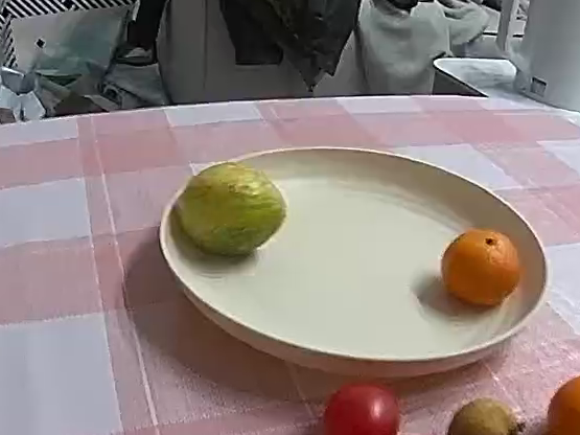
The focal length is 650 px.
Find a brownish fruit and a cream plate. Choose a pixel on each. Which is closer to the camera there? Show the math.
Brownish fruit: pixel (484, 431), depth ≈ 25.9 cm
Cream plate: pixel (345, 289), depth ≈ 37.8 cm
Comparison: 25.9 < 37.8
Closer: brownish fruit
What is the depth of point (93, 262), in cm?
40.2
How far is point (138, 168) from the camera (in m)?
0.512
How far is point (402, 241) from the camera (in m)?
0.421
